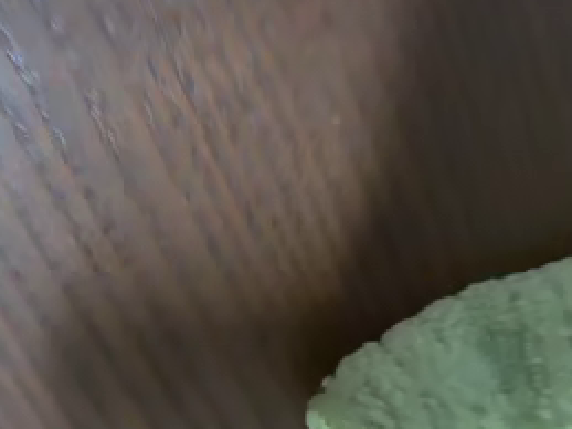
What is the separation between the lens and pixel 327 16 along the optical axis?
0.105 meters

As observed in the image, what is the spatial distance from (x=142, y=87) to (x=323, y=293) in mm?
41

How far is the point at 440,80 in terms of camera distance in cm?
11.1

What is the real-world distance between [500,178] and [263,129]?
0.041 meters

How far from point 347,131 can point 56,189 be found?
41 millimetres

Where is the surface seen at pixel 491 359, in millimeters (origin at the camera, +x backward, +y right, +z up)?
(-122, 36, -26)

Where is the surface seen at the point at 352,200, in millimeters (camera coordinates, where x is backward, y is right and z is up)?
(-113, 11, 2)

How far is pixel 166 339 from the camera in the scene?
0.112 m

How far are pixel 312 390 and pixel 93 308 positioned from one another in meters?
0.037

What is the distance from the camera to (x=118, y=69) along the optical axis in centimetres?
10.1

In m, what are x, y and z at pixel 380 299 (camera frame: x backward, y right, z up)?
(-0.118, 0.016, -0.014)

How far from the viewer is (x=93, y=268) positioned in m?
0.107

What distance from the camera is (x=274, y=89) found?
10.6 centimetres

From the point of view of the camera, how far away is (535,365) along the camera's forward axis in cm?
12.4

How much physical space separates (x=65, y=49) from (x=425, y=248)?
0.060m

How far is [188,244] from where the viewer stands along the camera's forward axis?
0.357 ft

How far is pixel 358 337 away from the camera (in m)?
0.119
